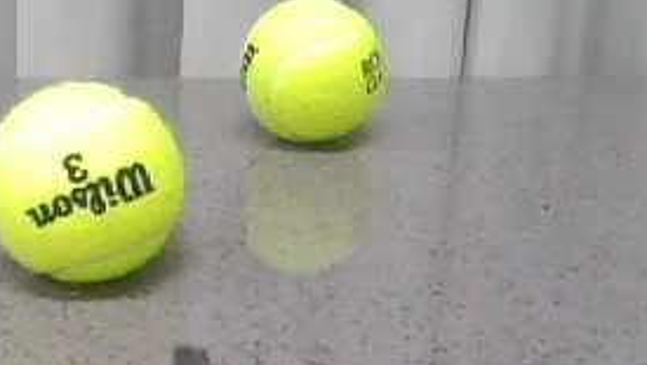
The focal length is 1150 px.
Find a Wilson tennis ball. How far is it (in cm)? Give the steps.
Position in the image: (83, 168)
Endpoints: (83, 83), (83, 281)
Apparent size = 281 - 83 = 198 px
Physical size ≈ 6.8 cm
Depth = focal length · physical size / apparent size = 1150 · 6.8 / 198 = 39.5 cm
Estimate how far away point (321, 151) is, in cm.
55.3
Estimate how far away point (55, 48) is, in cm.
67.0
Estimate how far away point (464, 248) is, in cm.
43.9
